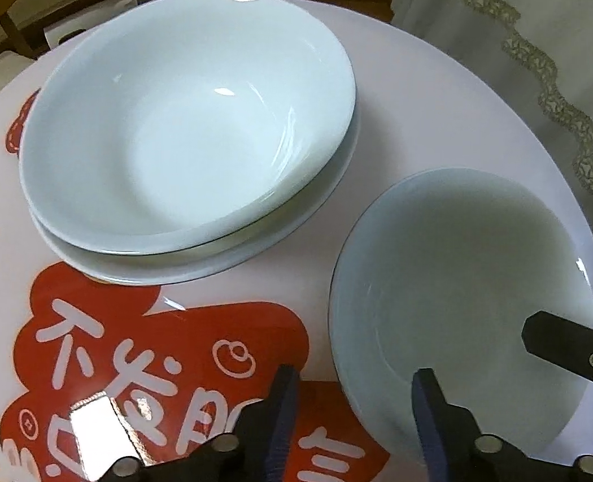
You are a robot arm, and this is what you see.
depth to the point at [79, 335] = 16.6cm
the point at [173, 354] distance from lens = 16.7cm
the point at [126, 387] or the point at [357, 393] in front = the point at [357, 393]
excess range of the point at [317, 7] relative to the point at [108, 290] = 8.8cm
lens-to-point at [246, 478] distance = 6.8cm
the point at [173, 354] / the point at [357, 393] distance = 9.9cm
